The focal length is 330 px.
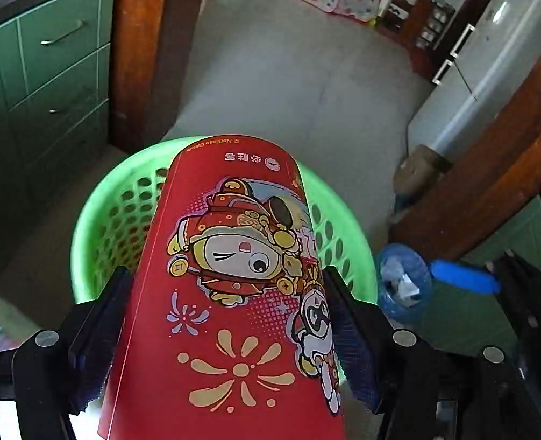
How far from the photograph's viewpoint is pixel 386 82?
2479 mm

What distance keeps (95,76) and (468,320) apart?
136.7 centimetres

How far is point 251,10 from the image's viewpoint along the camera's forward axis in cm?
244.5

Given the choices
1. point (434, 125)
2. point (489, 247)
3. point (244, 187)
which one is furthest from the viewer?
point (434, 125)

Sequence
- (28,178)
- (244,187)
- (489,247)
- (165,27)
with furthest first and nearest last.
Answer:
(489,247), (165,27), (28,178), (244,187)

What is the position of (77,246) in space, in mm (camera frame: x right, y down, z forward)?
(-145, 23, 222)

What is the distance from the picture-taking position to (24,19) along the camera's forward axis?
429 mm

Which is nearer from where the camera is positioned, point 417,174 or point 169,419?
point 169,419

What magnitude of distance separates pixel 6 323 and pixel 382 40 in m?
3.92

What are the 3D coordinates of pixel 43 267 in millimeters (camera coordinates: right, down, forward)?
(-690, 167, 847)

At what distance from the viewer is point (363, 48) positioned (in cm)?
276.8

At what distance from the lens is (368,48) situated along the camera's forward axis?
110.45 inches

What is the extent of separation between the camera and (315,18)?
2823mm

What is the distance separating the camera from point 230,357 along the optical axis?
77mm

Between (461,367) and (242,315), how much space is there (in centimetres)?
6.3

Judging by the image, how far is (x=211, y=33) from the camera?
6.516ft

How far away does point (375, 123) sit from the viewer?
201.0 centimetres

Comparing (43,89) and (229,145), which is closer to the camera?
(229,145)

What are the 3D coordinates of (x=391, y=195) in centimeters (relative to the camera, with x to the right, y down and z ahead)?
(63.4, -11.4, 165.6)

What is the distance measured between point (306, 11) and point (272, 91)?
179.1 cm

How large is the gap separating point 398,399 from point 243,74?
197.5cm

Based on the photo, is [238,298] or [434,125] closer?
[238,298]

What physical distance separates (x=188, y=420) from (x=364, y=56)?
3110mm
